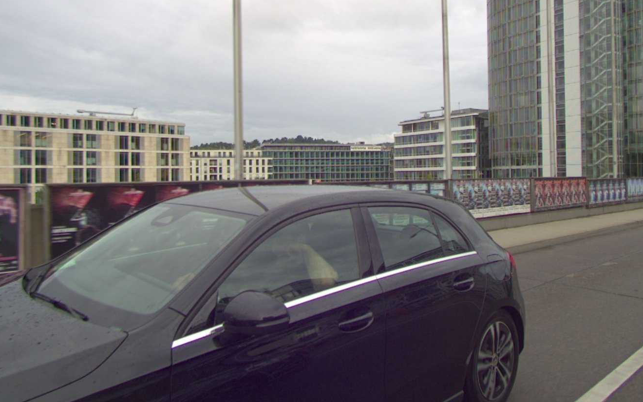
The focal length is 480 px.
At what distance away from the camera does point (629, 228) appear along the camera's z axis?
521 inches

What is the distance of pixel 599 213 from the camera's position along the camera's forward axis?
16.3 metres

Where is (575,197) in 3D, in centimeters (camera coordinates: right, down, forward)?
(761, -15, 1494)

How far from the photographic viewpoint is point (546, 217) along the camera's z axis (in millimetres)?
13698

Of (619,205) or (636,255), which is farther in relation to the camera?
(619,205)

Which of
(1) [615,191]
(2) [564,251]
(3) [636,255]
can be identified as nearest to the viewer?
(3) [636,255]

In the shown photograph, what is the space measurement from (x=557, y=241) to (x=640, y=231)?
138 inches

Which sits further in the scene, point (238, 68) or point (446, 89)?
point (446, 89)

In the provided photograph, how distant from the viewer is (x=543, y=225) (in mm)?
12394

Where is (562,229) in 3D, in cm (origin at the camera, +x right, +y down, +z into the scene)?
(562, 61, 1163)

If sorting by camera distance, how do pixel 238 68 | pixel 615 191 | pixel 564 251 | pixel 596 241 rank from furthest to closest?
pixel 615 191, pixel 596 241, pixel 564 251, pixel 238 68

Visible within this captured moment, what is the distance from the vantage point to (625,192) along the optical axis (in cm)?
1810

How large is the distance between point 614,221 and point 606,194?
3.79 m

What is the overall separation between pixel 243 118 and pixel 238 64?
2.65 ft

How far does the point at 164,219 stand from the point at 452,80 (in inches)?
374

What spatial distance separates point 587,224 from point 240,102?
9.69 m

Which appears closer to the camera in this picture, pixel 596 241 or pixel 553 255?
pixel 553 255

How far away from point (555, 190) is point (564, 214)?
1.03 metres

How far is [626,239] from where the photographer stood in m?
11.2

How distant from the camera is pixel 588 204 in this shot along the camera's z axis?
1592 centimetres

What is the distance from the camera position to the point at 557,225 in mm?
12634

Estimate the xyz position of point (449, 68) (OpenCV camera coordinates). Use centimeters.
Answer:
(296, -300, 1122)

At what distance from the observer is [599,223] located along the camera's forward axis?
1297 cm
